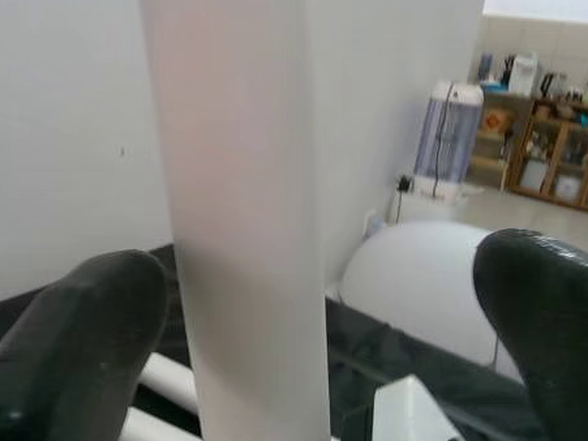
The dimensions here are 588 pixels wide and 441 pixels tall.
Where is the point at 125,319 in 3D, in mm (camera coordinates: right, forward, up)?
(-26, 82, -15)

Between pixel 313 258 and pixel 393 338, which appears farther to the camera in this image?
pixel 393 338

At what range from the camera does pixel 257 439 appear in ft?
0.343

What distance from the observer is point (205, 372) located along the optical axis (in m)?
0.105

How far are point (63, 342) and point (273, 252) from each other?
3.9 cm

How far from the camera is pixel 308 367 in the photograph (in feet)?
0.344

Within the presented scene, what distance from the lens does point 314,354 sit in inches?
4.14

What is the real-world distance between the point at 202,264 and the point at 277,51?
0.039 metres

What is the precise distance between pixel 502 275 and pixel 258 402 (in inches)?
2.00

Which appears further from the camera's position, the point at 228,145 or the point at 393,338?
the point at 393,338

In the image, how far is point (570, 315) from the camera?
80mm

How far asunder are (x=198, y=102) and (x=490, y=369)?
0.607 m

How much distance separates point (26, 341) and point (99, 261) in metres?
0.022

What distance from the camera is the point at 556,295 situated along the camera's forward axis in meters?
0.081

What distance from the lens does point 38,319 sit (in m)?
0.070

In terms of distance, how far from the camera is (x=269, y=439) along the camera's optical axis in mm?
105

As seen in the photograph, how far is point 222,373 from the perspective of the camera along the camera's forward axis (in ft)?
0.334

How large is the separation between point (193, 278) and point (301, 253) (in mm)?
20

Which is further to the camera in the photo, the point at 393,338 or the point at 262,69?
the point at 393,338

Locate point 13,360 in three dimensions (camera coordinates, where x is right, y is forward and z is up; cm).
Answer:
(-3.4, 6.2, -1.7)

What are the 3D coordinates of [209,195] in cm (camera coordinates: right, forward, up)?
(-1.5, 9.1, 0.4)
